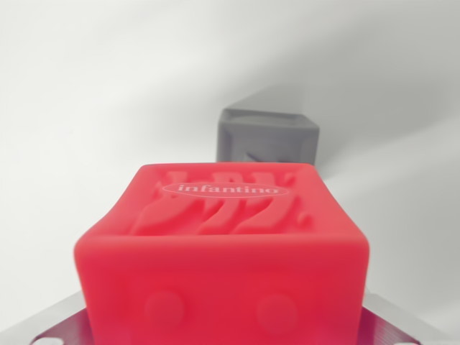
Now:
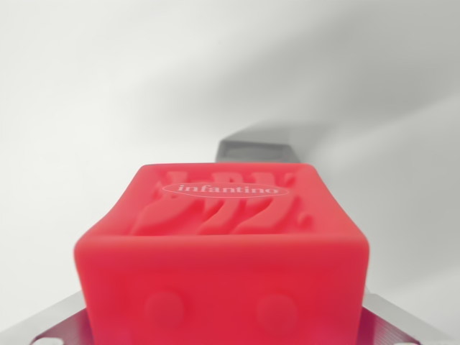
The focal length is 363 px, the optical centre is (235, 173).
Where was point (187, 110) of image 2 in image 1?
[185, 73]
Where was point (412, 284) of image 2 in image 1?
[438, 278]
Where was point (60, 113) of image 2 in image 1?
[38, 75]
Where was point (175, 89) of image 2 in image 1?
[171, 48]
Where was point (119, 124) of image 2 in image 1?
[106, 89]
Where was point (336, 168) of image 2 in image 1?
[355, 144]
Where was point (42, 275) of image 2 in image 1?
[18, 264]
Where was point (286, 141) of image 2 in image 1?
[298, 112]
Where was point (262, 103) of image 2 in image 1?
[272, 65]
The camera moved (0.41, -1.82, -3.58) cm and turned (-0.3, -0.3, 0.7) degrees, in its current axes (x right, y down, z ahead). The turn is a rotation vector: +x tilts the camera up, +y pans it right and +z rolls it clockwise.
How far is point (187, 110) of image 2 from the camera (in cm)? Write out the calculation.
Match in image 1: (185, 73)
Lens distortion: small
With the camera's turn undone = (185, 73) rotated by (0.3, 0.3, -0.7) degrees = (186, 72)
Shift in y = 72 - 110 = -38 px
Pixels from centre = 72 - 173 = -101 px
Depth = (focal length * move down - pixels from centre * move ahead) / shift = (363 * (-1.82) - (-101) * (-3.58)) / (-38) = (-660.66 - 361.58) / (-38) = -1022.24 / (-38) = 26.9 cm
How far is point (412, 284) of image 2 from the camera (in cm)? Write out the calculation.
Match in image 1: (438, 278)
Lens distortion: small
With the camera's turn undone = (438, 278) rotated by (0.3, 0.3, -0.7) degrees = (441, 274)
Shift in x = 441 - 412 = 29 px
Pixels from centre = 441 - 235 = 206 px
Depth = (focal length * move right - pixels from centre * move ahead) / shift = (363 * 0.41 - 206 * (-3.58)) / 29 = (148.83 - (-737.48)) / 29 = 886.31 / 29 = 30.6 cm
